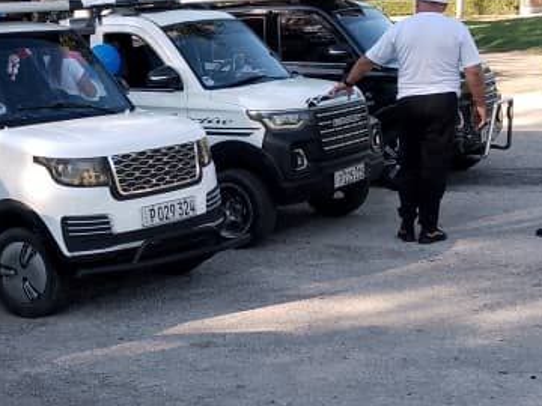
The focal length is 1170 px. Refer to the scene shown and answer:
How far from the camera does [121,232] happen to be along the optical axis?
725cm

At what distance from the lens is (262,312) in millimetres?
7378

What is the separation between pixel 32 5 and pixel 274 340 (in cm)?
338

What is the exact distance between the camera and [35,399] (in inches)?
226

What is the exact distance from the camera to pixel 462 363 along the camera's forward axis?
6273 mm

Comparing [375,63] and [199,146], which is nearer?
[199,146]

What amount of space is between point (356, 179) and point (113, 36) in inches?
95.0

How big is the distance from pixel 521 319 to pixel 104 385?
8.39 feet

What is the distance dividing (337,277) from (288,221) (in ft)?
7.06

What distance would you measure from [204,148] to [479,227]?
9.56 ft

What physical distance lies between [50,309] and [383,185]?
502 cm

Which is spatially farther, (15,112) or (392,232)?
(392,232)

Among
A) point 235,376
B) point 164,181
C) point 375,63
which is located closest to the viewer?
point 235,376

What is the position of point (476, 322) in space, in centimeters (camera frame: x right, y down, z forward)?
(117, 69, 704)

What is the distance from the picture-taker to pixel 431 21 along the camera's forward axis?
9134 millimetres

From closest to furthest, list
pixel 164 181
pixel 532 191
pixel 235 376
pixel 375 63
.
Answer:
pixel 235 376, pixel 164 181, pixel 375 63, pixel 532 191

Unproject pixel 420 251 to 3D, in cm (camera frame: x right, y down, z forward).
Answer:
(110, 36, 908)

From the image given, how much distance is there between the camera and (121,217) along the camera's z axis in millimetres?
7256

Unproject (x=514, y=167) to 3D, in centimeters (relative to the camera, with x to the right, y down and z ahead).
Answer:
(256, -38, 1304)

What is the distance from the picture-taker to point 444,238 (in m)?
9.40

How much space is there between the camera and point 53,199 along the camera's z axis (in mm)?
7161

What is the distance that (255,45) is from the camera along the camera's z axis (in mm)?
10477

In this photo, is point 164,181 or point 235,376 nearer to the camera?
point 235,376
